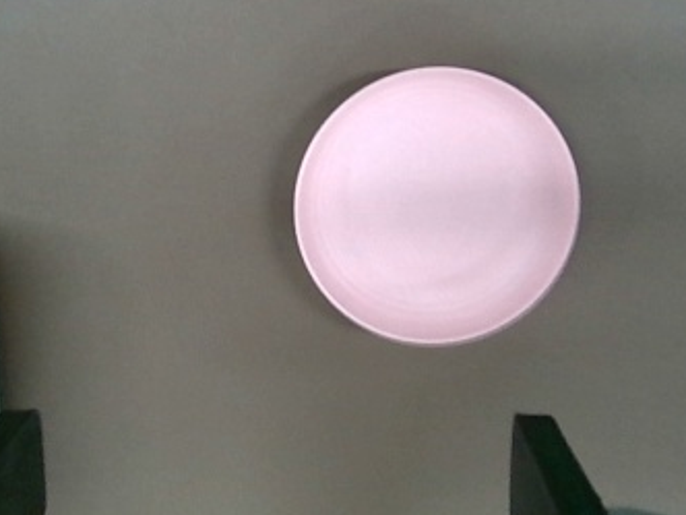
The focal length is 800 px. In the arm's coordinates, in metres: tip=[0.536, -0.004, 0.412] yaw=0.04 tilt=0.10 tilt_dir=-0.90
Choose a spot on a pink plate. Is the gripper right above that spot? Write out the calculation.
Pink plate: pixel (437, 180)
Spot straight below the gripper: (277, 150)
Offset right in the picture ≈ 0.113 m
Offset up in the picture ≈ -0.025 m
Picture right, in the arm's axes = (cos(yaw), sin(yaw)) = (cos(0.04), sin(0.04)) = (0.999, 0.040)
Picture up, in the arm's axes = (-sin(yaw), cos(yaw)) = (-0.040, 0.999)
Move = offset right × picture right + offset up × picture up = 0.113 × (0.999, 0.040) + (-0.025) × (-0.040, 0.999) = (0.114, -0.020) m
New position = tip + move = (0.536, -0.004) + (0.114, -0.020) = (0.650, -0.024) m
Length of the move = √(0.114² + (-0.020)²) = 0.116 m
Lined up (within 0.02 m)? 0.116 ≥ 0.02, so no
